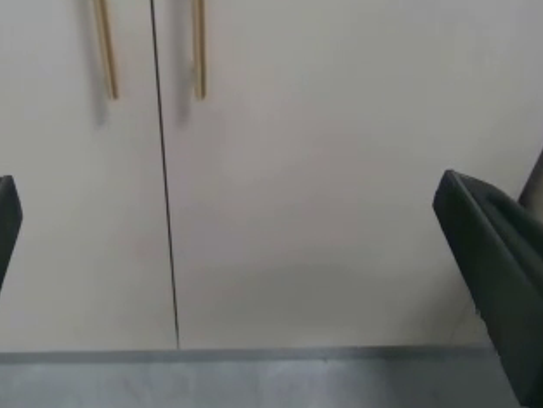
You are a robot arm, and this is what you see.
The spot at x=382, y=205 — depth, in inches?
Depth: 26.1 inches.
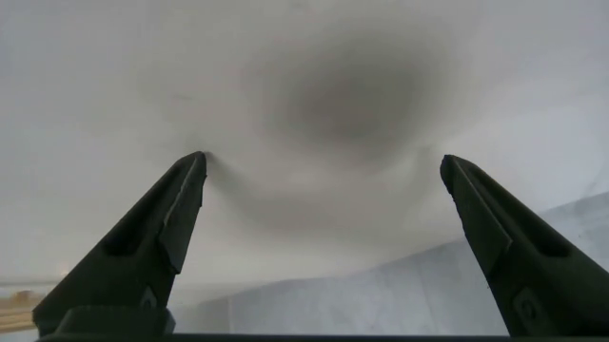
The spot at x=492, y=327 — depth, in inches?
Depth: 21.5 inches.
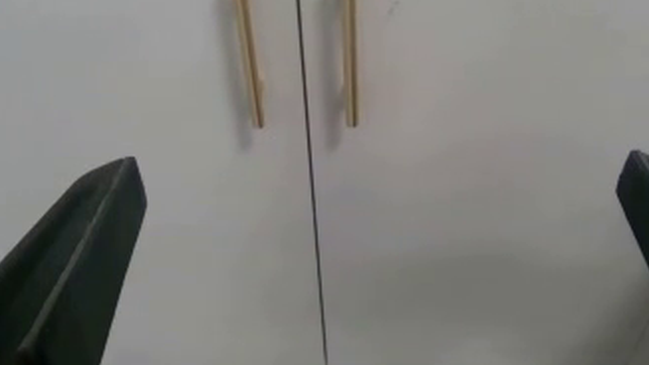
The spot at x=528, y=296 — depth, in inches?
Depth: 29.2 inches.
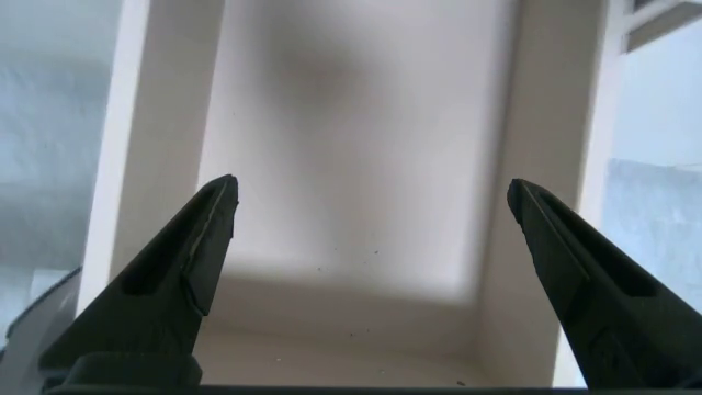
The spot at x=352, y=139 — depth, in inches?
Depth: 15.4 inches.
